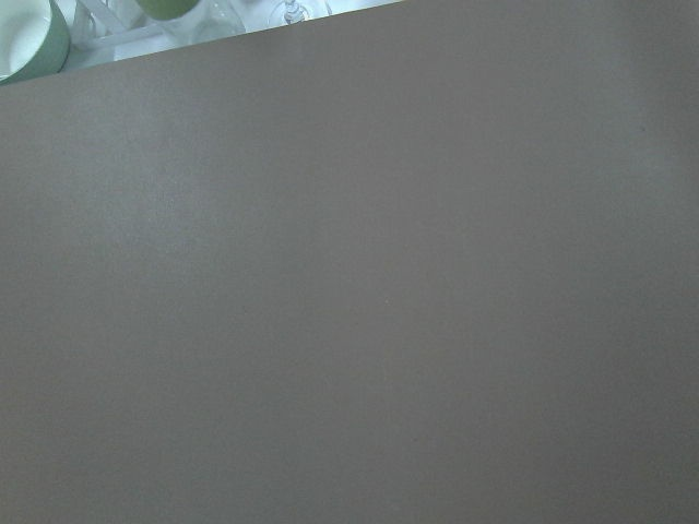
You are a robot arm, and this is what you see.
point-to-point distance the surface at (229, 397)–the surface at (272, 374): 3.4cm
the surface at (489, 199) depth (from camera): 33.9cm
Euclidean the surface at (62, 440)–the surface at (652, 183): 43.8cm
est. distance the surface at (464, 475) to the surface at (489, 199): 17.5cm
